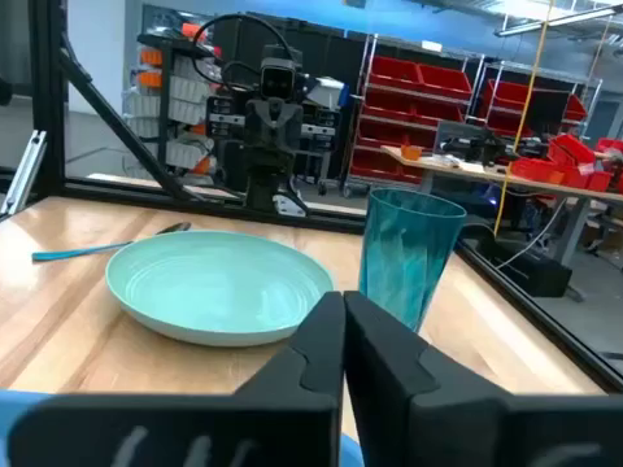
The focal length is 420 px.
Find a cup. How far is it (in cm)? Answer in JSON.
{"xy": [414, 219], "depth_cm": 34.3}
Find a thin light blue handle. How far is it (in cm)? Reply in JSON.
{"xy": [44, 254], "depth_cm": 49.2}
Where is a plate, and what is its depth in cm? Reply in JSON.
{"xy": [221, 289], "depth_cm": 48.5}
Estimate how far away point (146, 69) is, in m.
2.30
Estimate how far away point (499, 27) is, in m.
4.47
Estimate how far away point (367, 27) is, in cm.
429.7
